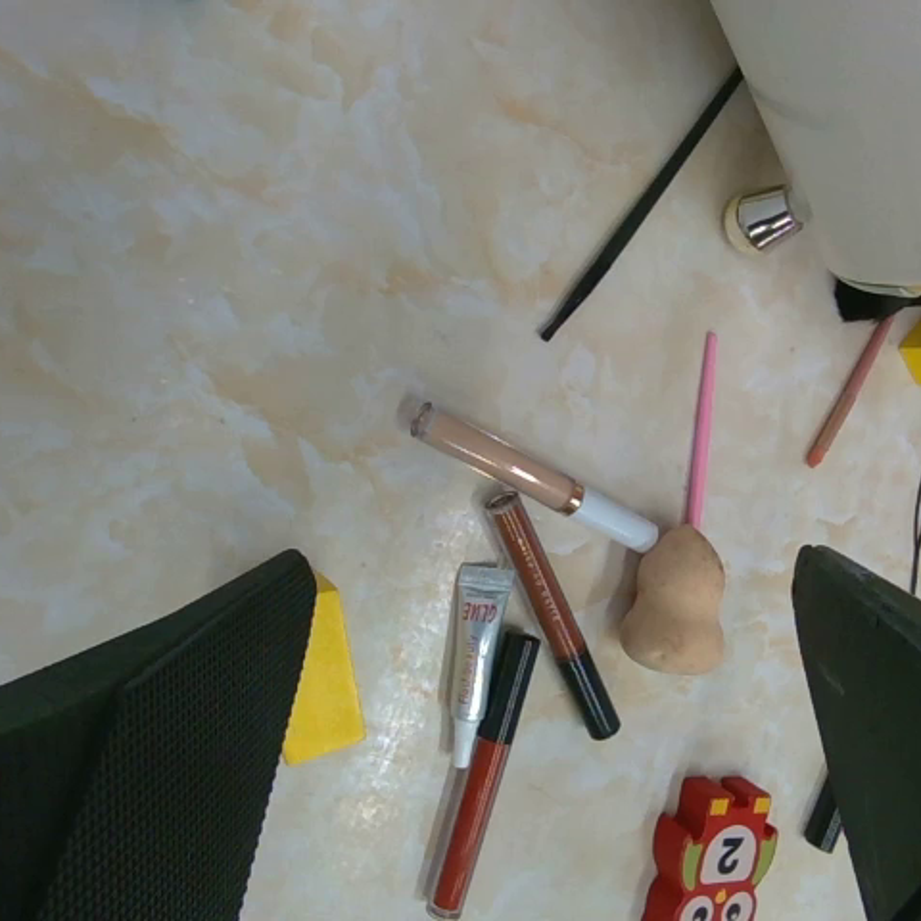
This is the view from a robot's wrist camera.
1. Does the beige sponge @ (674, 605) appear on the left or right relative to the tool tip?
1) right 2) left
1) right
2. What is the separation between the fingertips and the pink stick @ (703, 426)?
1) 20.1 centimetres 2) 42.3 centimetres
1) 20.1 centimetres
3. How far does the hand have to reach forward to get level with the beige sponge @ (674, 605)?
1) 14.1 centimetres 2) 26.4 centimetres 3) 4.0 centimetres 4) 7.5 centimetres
4) 7.5 centimetres
